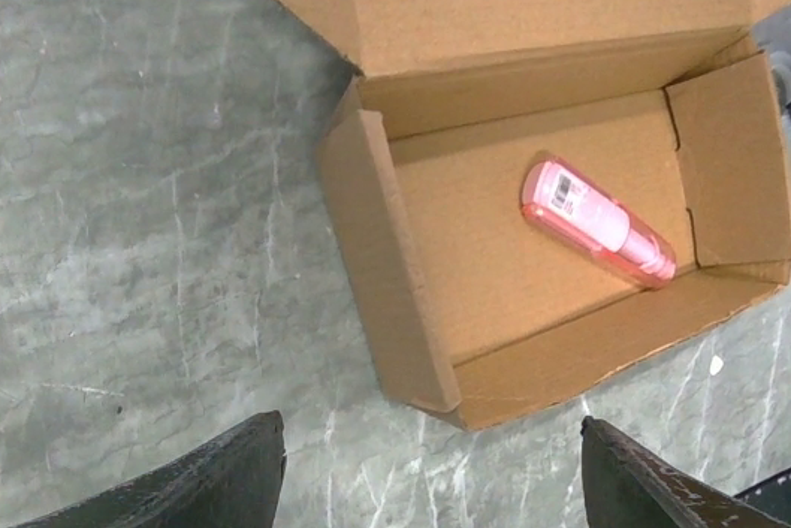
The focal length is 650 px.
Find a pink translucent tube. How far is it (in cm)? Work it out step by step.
Location: (567, 205)
Edges: (585, 249), (615, 201)
Size in the image = sqrt((615 - 585)**2 + (249 - 201)**2) = 57 px
True size ~ 2.4 cm
Distance = focal length * true size / size in the image = 650 * 2.4 / 57 = 27.4 cm
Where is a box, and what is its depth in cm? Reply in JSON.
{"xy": [615, 78], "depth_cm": 25.9}
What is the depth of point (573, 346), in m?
0.255
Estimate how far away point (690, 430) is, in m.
0.323
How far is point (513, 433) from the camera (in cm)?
27.1
